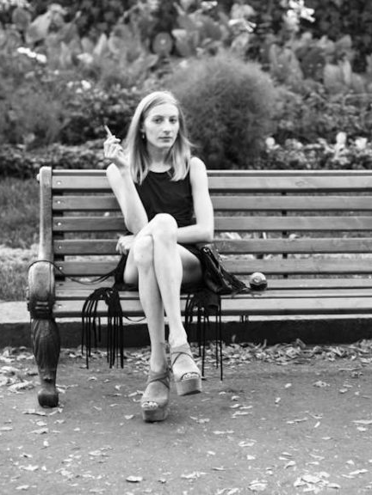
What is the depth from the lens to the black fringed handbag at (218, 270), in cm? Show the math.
Edges: (200, 246), (240, 293)
Real size across the line of sight ≈ 28.3 cm
Size in the image = √((240 − 200)² + (293 − 246)²) = 62 px
Focal length ≈ 1190 px
Depth = focal length × real size ÷ size in the image = 1190 × 28.3 ÷ 62 = 543.2 cm
